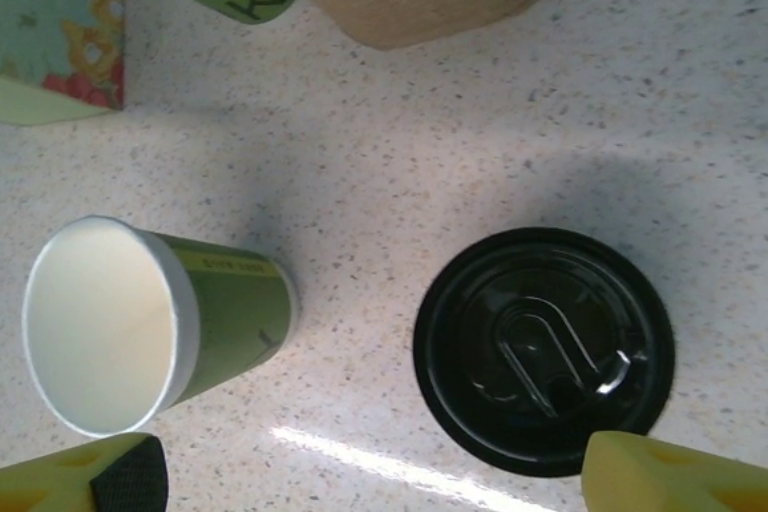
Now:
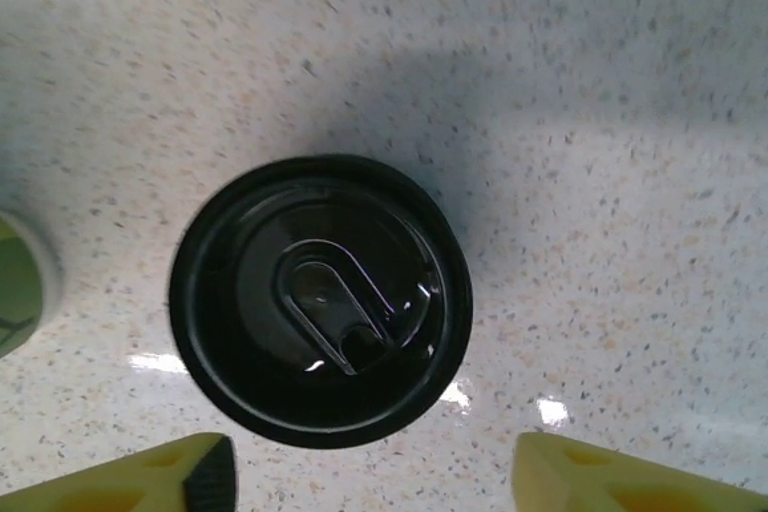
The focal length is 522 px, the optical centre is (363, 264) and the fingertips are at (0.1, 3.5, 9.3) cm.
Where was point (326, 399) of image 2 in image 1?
[530, 434]
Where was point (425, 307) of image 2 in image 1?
[625, 368]
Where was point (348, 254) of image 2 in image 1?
[560, 313]
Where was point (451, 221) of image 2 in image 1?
[659, 293]
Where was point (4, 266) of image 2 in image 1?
[274, 296]
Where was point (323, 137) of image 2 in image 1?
[535, 221]
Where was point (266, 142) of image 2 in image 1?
[485, 222]
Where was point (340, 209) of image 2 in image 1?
[559, 273]
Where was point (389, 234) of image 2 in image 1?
[598, 300]
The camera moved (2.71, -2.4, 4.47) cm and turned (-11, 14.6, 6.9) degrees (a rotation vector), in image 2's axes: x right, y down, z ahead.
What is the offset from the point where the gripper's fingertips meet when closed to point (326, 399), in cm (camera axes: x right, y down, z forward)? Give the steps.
Match in image 1: (530, 434)
Lens distortion: small
Without the rotation = (530, 434) rotated by (11, -14.6, -6.9) degrees = (400, 311)
Disparity in y = 311 - 399 = -88 px
Pixels from centre = 311 - 264 = 47 px
Depth = (focal length * move down - pixels from centre * move ahead) / disparity = (522 * (-2.4) - 47 * 4.47) / (-88) = (-1252.8 - 210.09) / (-88) = -1462.89 / (-88) = 16.6 cm
Right of the camera = (x - centre x) * depth / focal length = (326 - 363) * 16.6 / 522 = -1.2 cm
Down from the camera = (y - centre y) * depth / focal length = (399 - 264) * 16.6 / 522 = 4.3 cm
From the fingertips = (right, down, depth) - fingertips = (-1.2, 4.3, 16.6) - (0.1, 3.5, 9.3) = (-1.3, 0.8, 7.3) cm
Between the fingers? no
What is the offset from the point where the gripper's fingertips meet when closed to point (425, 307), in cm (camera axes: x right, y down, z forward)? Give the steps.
Match in image 1: (625, 368)
Lens distortion: small
Without the rotation = (625, 368) rotated by (11, -14.6, -6.9) degrees = (476, 240)
Disparity in y = 240 - 307 = -67 px
Pixels from centre = 240 - 264 = -24 px
Depth = (focal length * move down - pixels from centre * move ahead) / disparity = (522 * (-2.4) - (-24) * 4.47) / (-67) = (-1252.8 - (-107.28)) / (-67) = -1145.52 / (-67) = 17.1 cm
Right of the camera = (x - centre x) * depth / focal length = (425 - 363) * 17.1 / 522 = 2.0 cm
Down from the camera = (y - centre y) * depth / focal length = (307 - 264) * 17.1 / 522 = 1.4 cm
From the fingertips = (right, down, depth) - fingertips = (2.0, 1.4, 17.1) - (0.1, 3.5, 9.3) = (1.9, -2.1, 7.8) cm
Between the fingers? no
